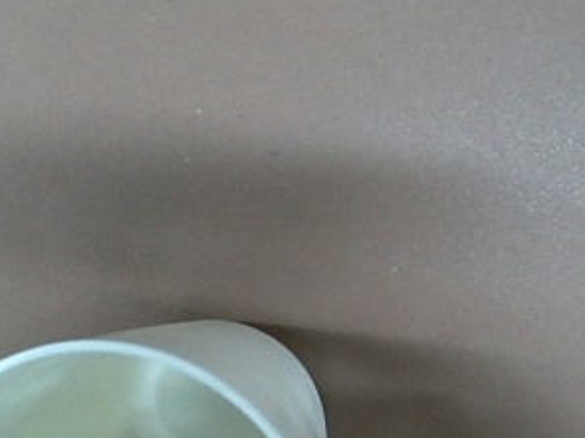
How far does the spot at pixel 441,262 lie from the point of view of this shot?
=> 7.7 in
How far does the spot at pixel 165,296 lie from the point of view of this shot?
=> 8.1 in
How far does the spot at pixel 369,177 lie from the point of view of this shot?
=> 7.7 in
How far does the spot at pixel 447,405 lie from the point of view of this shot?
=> 7.7 in
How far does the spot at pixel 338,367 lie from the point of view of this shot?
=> 7.8 in
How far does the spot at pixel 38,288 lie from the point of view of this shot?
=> 8.3 in
